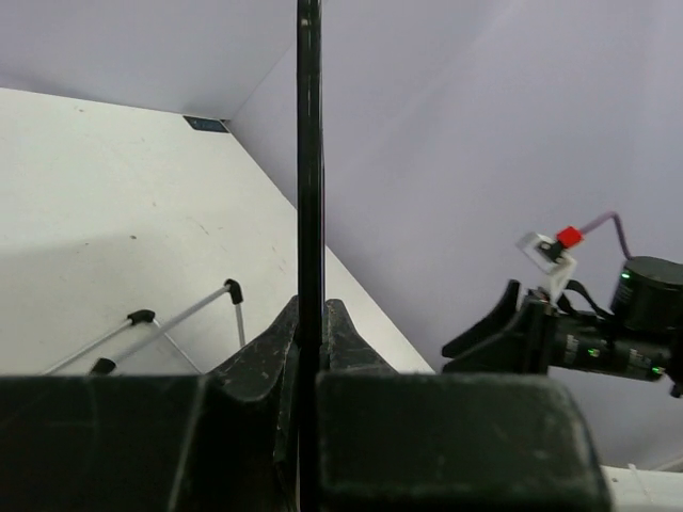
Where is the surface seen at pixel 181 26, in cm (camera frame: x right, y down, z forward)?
(-20.8, -32.2, 57.0)

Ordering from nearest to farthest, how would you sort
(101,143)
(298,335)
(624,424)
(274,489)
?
(274,489)
(298,335)
(101,143)
(624,424)

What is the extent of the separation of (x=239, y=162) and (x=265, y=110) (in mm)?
147

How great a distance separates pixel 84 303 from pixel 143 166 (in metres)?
0.247

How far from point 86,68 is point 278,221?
1.124ft

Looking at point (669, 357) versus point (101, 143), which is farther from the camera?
point (101, 143)

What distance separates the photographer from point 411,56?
73.4 cm

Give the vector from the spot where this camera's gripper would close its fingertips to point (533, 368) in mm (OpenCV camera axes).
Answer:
(198, 88, 252)

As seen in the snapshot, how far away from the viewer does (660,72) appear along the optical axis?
0.622 m

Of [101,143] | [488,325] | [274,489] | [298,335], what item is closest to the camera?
[274,489]

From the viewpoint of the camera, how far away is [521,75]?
68.6 centimetres

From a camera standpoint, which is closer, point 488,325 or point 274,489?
point 274,489

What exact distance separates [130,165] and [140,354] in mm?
274

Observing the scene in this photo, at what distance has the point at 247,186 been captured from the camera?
2.379 feet

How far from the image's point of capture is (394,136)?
77.1 cm

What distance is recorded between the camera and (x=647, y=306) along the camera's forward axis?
37.6cm

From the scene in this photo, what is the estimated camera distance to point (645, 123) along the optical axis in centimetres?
64.2

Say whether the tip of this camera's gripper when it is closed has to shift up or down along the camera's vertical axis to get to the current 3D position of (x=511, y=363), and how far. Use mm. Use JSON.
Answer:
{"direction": "down", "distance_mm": 84}

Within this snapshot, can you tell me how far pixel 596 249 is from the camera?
69.8cm

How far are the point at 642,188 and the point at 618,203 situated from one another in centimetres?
3.9

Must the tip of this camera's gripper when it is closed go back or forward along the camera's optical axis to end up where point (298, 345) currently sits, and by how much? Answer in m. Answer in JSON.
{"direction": "back", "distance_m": 0.049}

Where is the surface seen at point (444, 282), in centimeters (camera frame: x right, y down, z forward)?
(21.1, 4.2, 79.8)

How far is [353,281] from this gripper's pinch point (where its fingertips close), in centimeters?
64.3

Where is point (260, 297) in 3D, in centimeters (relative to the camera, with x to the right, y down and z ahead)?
(-9.5, 4.8, 54.8)

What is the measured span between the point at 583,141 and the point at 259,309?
580 millimetres

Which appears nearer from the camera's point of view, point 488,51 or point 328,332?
point 328,332

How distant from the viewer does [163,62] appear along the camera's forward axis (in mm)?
603
